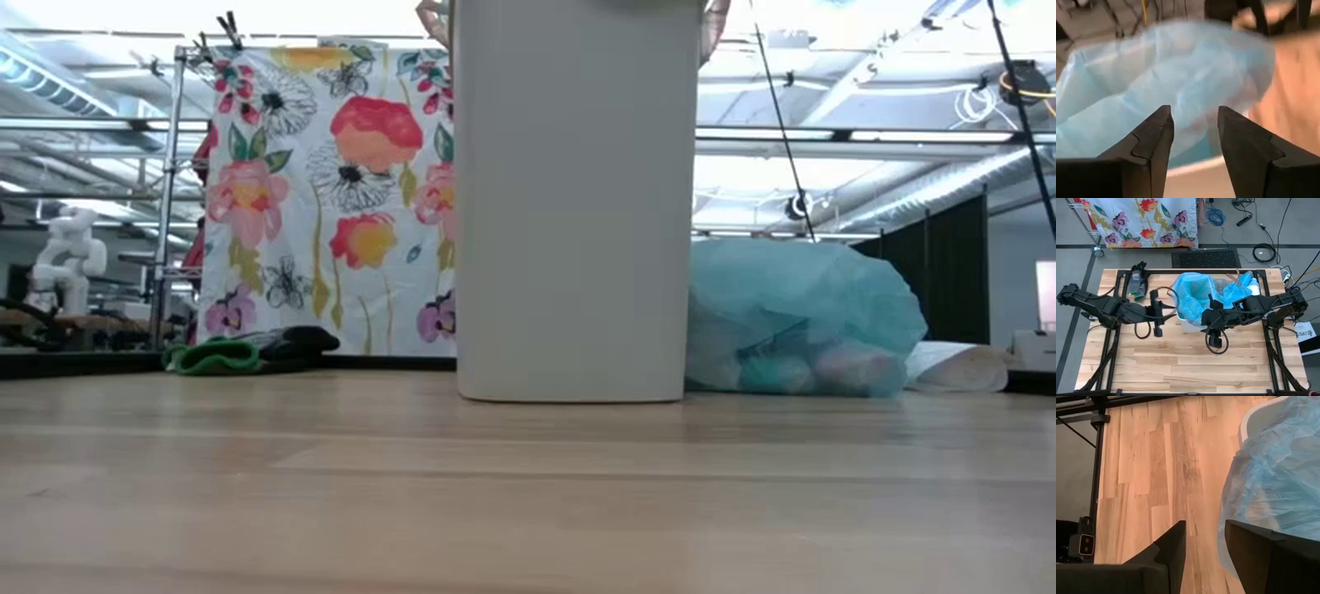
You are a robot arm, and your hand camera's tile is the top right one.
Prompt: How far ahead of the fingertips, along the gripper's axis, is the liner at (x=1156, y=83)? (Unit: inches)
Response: Approximately 2.7 inches

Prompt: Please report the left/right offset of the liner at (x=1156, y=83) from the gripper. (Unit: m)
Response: Left: 0.028 metres

